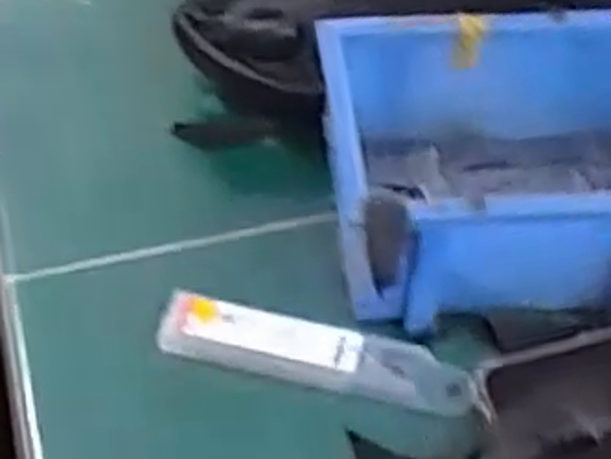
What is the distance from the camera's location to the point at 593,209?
45.2 centimetres

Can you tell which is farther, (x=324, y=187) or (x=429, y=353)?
(x=324, y=187)

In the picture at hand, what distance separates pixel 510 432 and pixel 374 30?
188mm

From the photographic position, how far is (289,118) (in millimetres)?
572

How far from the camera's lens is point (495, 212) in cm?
44.8

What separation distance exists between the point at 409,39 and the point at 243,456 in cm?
19.8

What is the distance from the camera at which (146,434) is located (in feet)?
1.536

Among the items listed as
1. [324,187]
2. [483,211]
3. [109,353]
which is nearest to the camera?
[483,211]

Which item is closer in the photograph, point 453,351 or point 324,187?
point 453,351

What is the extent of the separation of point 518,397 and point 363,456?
6.4 centimetres

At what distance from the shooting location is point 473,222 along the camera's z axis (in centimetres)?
45.1

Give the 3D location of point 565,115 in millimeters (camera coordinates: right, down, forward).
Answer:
(123, -54, 557)

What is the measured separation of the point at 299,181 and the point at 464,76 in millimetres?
91

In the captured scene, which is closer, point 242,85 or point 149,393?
point 149,393

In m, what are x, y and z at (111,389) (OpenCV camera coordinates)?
(-0.078, 0.065, 0.483)

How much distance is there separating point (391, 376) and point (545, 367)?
62mm

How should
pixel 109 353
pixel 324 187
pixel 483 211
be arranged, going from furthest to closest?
pixel 324 187 → pixel 109 353 → pixel 483 211

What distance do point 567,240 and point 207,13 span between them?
221mm

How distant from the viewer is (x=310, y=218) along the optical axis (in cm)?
54.0

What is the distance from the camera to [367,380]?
0.475m

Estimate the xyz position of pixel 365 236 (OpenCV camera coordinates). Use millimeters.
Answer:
(23, 3, 459)

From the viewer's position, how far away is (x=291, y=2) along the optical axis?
0.574 m

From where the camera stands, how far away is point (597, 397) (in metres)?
0.455
